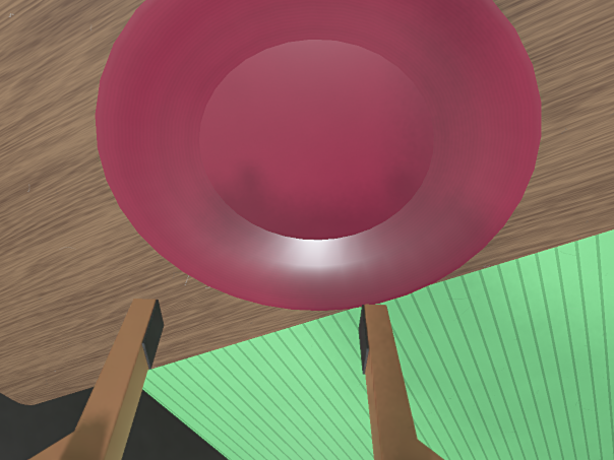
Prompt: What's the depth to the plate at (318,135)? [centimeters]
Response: It's about 23.8 cm away.

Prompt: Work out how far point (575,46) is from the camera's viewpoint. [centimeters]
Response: Point (575,46) sits about 21.1 cm away.

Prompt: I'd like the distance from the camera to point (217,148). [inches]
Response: Depth: 9.6 in.

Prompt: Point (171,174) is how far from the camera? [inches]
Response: I'd estimate 9.8 in.

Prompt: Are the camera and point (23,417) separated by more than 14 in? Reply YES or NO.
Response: YES.

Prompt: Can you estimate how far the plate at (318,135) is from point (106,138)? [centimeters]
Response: About 9.7 cm apart.

